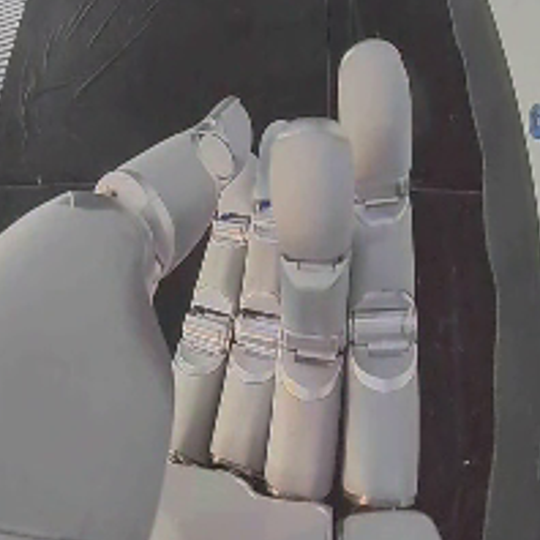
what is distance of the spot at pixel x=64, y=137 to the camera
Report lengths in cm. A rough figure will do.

About 88 cm.

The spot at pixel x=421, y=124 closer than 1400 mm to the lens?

Yes

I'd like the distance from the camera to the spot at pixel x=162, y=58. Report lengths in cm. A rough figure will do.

Maybe 89 cm.

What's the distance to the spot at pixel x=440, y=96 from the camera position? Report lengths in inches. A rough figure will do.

I'd estimate 30 in.

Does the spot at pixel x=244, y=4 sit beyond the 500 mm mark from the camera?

Yes

